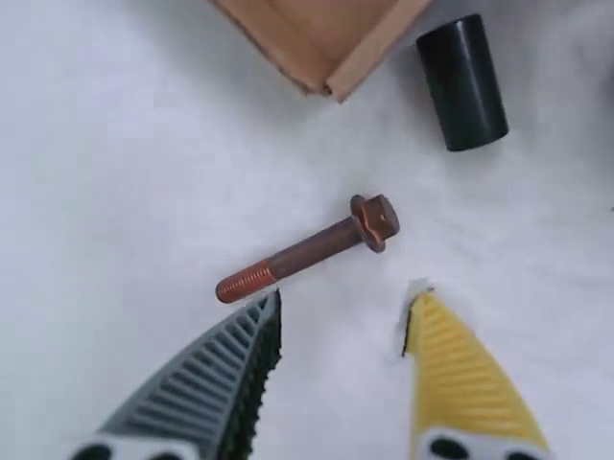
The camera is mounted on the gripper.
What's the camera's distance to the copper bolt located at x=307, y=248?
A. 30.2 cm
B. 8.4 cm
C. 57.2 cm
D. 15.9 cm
D
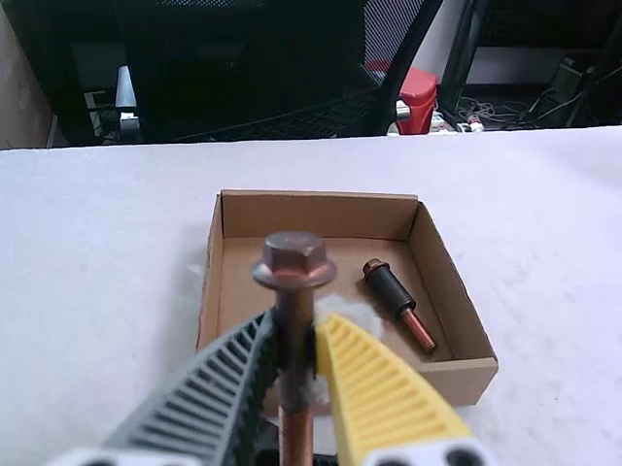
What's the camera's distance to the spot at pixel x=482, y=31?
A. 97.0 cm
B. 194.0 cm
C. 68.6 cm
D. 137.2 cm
B
